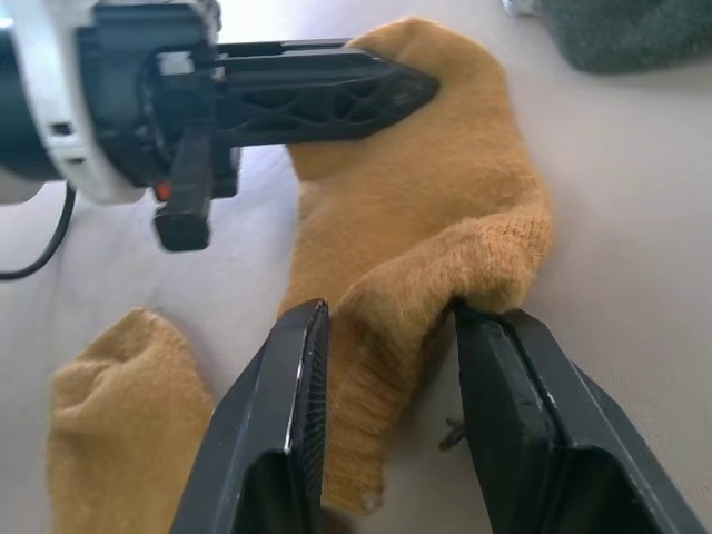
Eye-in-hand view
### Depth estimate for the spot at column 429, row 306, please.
82mm

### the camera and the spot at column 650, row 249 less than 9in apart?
Yes

